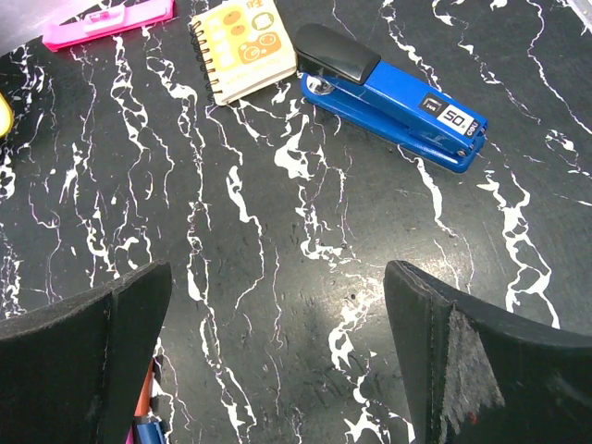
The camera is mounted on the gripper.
- If I draw an arrow from the gripper to the blue stapler, does it point left or right?
[1] left
[2] right
- [2]
- Once the picture is given a quarter turn to the right, is the notebook positioned higher or lower than the blue stapler?
[1] lower
[2] higher
- [2]
